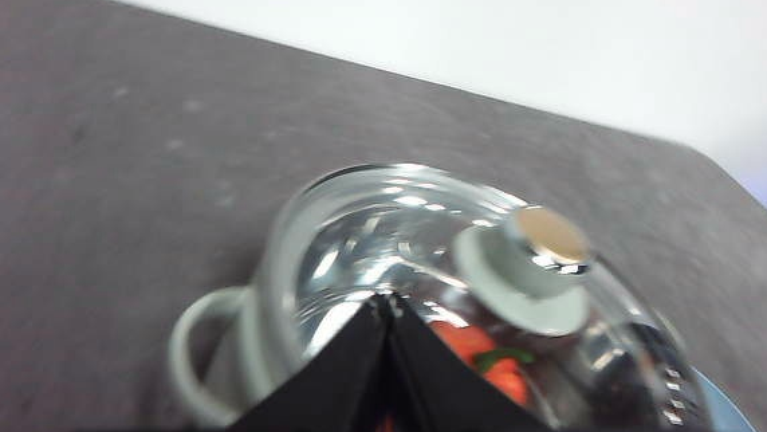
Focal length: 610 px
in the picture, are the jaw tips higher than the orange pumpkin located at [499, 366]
Yes.
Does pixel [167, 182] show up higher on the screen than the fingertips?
Yes.
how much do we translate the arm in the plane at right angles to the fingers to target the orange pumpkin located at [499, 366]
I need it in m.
0.060 m to the right, 0.129 m down.
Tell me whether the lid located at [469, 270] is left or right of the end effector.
Right.
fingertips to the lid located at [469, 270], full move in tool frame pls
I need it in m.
0.039 m to the right, 0.063 m down, 0.137 m forward.
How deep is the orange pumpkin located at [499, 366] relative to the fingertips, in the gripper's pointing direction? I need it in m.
Approximately 0.154 m.
